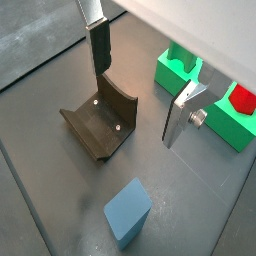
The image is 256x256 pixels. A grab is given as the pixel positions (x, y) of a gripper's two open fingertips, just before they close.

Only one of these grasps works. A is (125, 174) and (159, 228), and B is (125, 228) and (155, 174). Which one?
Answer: A

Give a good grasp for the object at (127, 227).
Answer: [[115, 191], [140, 239]]

